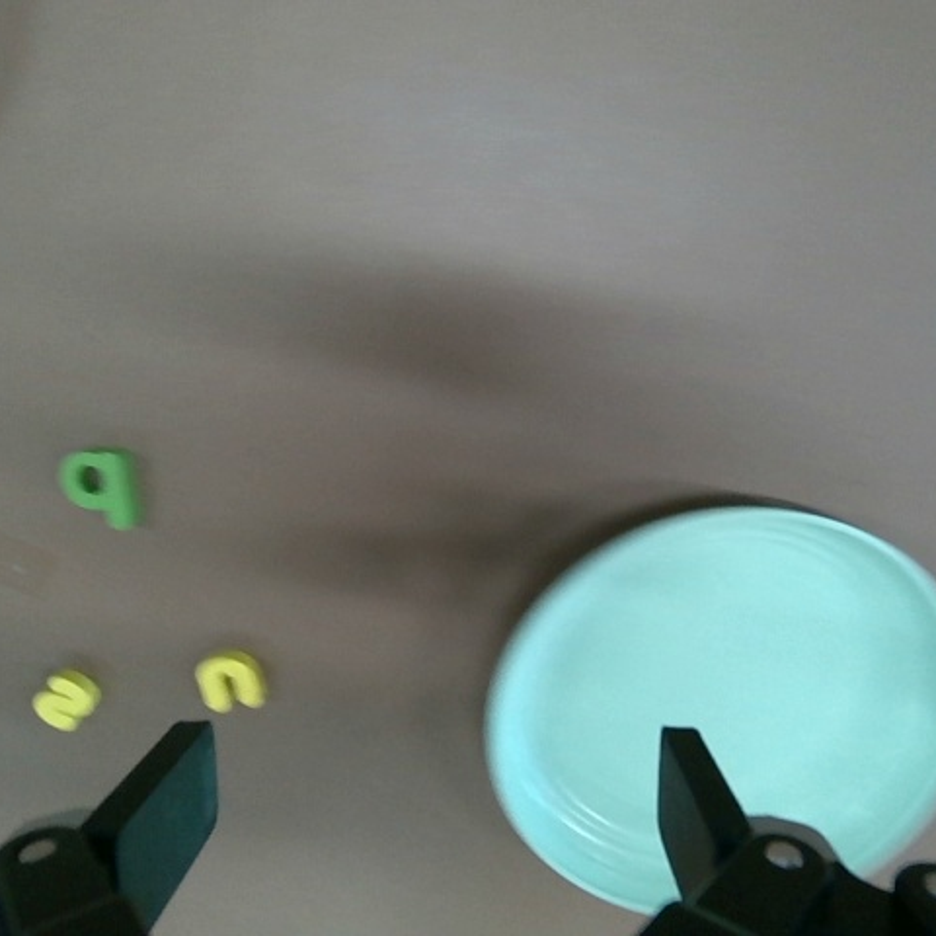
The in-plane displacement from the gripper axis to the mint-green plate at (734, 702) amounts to 12 cm to the right and 6 cm down.
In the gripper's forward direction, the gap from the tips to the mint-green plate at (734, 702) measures 16 cm.
